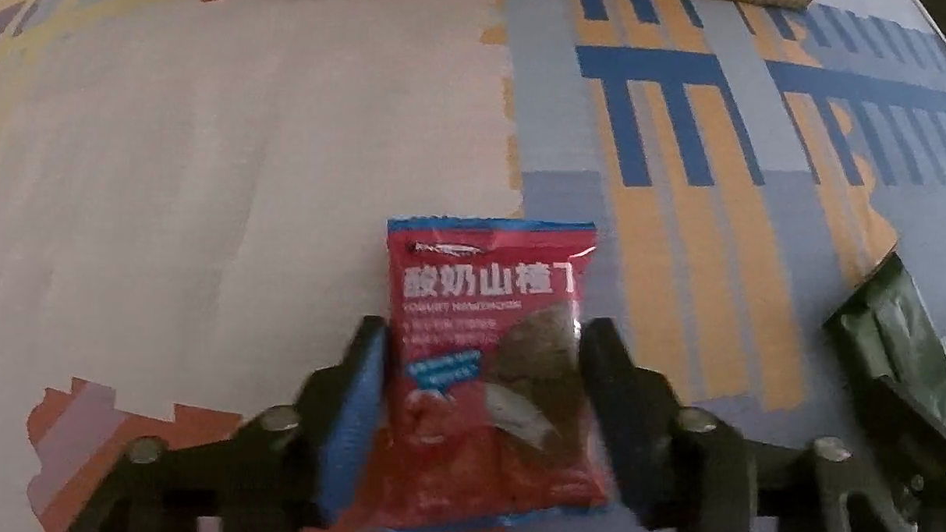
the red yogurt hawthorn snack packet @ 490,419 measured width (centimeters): 4.4
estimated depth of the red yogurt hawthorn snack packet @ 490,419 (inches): 4.0
